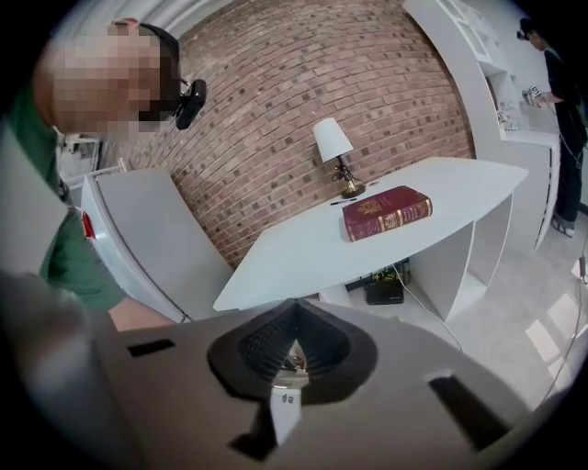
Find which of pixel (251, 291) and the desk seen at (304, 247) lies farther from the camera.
The desk seen at (304, 247).

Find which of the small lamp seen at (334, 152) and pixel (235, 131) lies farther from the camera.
Pixel (235, 131).

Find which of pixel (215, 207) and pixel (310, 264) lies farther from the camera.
Pixel (215, 207).

